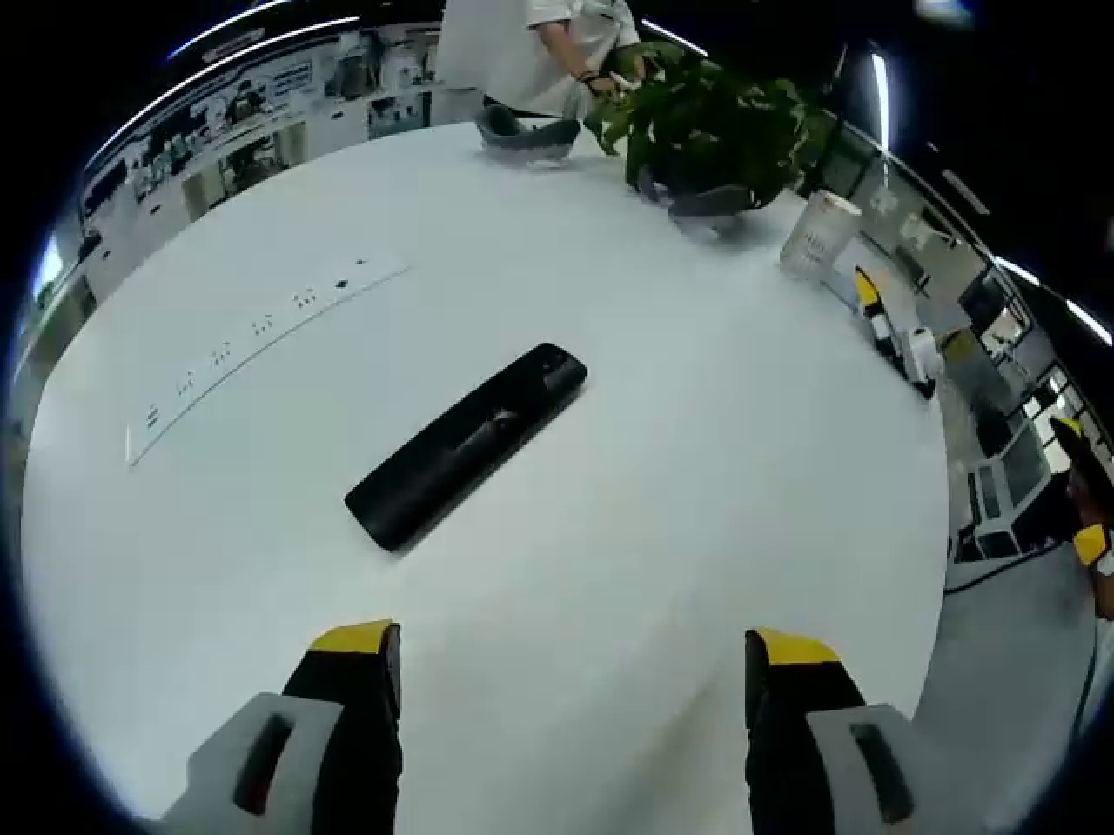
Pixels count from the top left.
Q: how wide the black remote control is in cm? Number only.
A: 4.0
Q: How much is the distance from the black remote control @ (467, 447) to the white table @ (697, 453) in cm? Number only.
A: 13.5
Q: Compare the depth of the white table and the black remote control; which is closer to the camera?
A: black remote control
